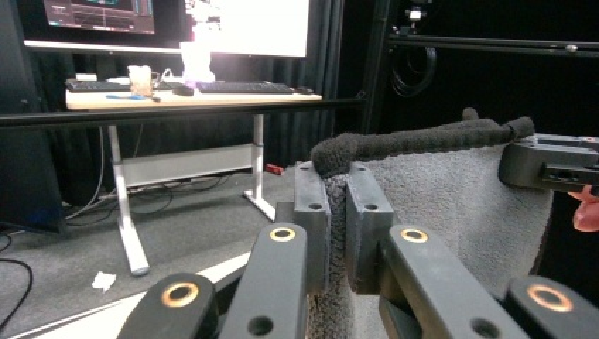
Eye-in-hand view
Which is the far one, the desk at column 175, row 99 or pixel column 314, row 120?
pixel column 314, row 120
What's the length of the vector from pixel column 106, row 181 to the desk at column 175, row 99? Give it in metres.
~0.93m
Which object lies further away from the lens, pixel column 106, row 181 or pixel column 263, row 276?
pixel column 106, row 181
